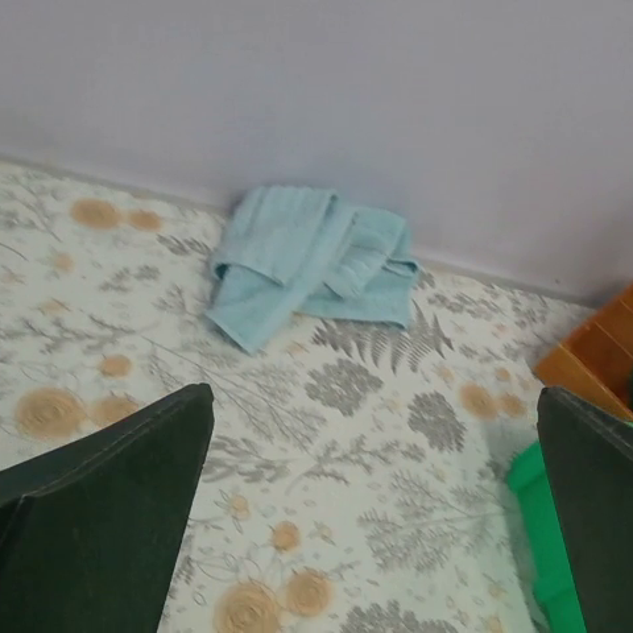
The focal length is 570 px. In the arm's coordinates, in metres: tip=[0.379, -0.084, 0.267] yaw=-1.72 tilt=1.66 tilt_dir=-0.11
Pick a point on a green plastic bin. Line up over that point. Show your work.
Green plastic bin: at (554, 586)
Where the gripper would land: below the picture
Error right in the picture: about 0.246 m
Error up in the picture: about 0.066 m
Picture right, in the arm's axes = (cos(yaw), sin(yaw)) = (cos(-1.72), sin(-1.72)) = (-0.149, -0.989)
Picture up, in the arm's axes = (-sin(yaw), cos(yaw)) = (0.989, -0.149)
Move = error right * picture right + error up * picture up = 0.246 * (-0.149, -0.989) + 0.066 * (0.989, -0.149) = (0.029, -0.253) m
New position = tip + move = (0.379, -0.084) + (0.029, -0.253) = (0.408, -0.337) m
Length of the move = sqrt(0.029^2 + (-0.253)^2) = 0.255 m
Lined up before moving (within 0.02 m)? 0.255 >= 0.02, so no
